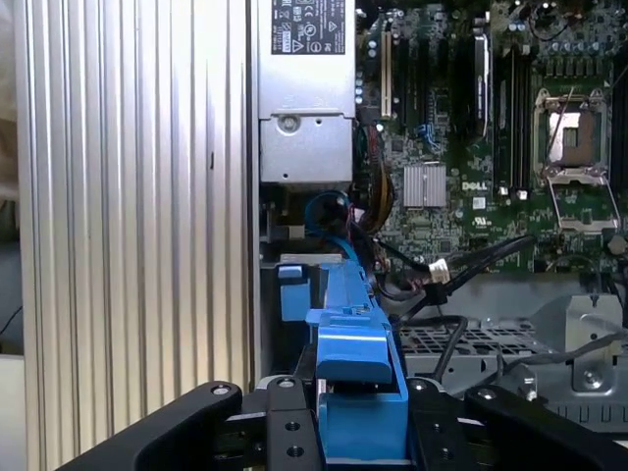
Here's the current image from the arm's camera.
Work out how far the blue carrier located at (x=358, y=378) is from the camera's viewpoint.
Answer: About 0.104 m.
what's the real distance the spot at (x=30, y=325) to the blue carrier located at (x=358, y=378)
Answer: About 0.478 m.
Does the spot at (x=340, y=409) fall at a range of less than 0.05 m from the camera?
Answer: No.
quick q: the spot at (x=276, y=169) under 0.12 m from the cam?
Answer: No.
